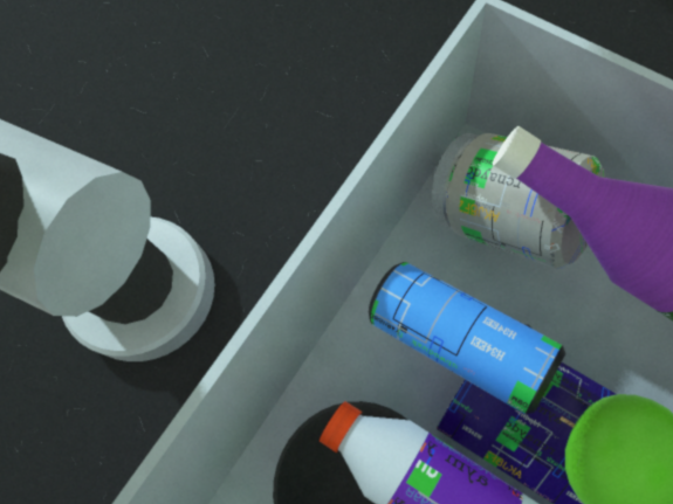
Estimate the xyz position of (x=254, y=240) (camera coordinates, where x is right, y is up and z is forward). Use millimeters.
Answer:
(-79, 11, 585)

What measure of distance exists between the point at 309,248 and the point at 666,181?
0.322m

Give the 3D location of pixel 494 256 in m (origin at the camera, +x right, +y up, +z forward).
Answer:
(0.150, -0.004, 0.549)

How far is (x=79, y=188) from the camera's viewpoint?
357 mm

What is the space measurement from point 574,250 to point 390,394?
0.200 meters

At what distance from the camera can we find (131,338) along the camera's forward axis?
0.527 metres

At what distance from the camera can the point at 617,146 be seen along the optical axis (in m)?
0.490

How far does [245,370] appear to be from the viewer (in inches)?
15.98

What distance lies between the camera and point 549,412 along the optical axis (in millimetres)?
425

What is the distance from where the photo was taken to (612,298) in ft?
1.714

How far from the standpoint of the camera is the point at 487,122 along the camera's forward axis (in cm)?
57.7

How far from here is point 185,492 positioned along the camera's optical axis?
43.3 cm

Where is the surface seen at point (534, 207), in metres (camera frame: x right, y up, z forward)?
(0.141, 0.032, 0.411)

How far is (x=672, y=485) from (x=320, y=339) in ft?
1.003

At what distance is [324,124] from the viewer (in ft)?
2.042

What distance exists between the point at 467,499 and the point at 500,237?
19.3cm
